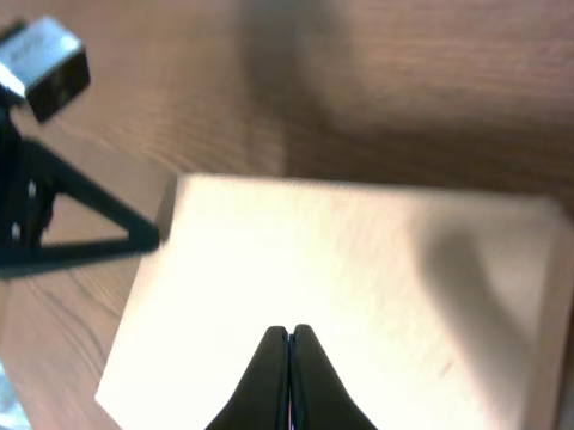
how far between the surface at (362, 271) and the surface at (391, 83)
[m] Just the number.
0.156

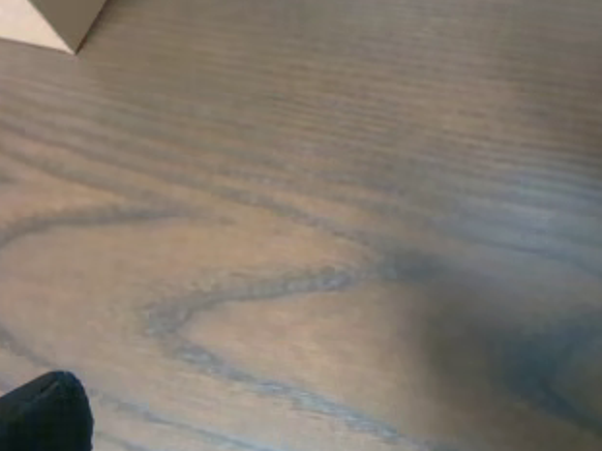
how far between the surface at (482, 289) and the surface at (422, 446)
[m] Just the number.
0.061

